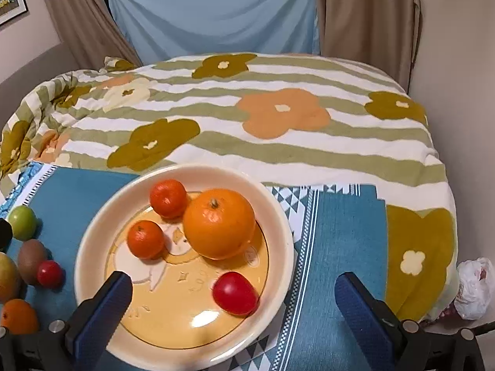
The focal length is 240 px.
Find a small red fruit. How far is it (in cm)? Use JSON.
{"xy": [235, 293], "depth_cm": 16.5}
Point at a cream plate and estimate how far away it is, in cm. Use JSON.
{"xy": [91, 252], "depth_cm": 20.8}
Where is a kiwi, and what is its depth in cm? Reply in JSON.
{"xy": [31, 255], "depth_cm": 21.0}
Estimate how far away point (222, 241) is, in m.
0.18
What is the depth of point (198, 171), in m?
0.25
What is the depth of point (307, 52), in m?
1.14
